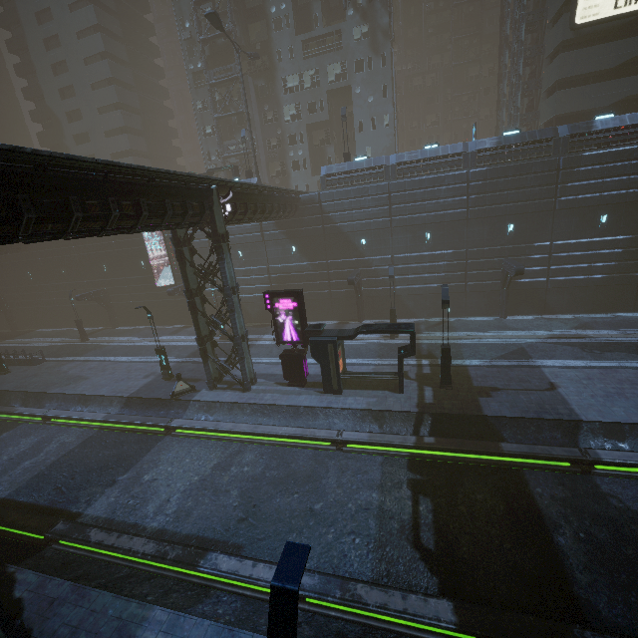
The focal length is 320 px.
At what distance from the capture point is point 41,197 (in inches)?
360

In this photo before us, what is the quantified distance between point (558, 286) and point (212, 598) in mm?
29464

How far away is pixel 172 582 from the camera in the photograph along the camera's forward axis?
412 inches

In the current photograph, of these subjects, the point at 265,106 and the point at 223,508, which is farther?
the point at 265,106

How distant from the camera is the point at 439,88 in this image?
53.8 metres

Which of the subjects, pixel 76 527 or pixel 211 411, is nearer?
pixel 76 527

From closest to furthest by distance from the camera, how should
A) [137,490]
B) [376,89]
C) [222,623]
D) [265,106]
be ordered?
[222,623] → [137,490] → [376,89] → [265,106]

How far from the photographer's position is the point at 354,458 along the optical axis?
15.0 meters

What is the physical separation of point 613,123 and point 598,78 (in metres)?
14.1

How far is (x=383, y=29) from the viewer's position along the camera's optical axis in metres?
34.5

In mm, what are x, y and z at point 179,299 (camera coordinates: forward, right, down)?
(35469, -15462, -2161)

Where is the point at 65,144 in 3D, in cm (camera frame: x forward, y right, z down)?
(4919, -3912, -2698)

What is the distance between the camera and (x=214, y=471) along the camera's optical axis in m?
15.2

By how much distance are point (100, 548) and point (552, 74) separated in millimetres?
48622

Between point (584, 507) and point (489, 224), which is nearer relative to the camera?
point (584, 507)

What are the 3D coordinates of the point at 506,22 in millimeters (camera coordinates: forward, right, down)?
(37312, 21979, -34689)

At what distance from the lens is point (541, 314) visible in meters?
26.7

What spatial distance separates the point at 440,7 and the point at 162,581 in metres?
76.1

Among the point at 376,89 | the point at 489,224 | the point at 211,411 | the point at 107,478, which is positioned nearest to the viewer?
the point at 107,478

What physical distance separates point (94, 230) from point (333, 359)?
12126 mm

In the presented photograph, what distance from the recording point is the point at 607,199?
22875mm

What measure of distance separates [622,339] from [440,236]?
1398cm

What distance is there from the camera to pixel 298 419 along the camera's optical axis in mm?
17609
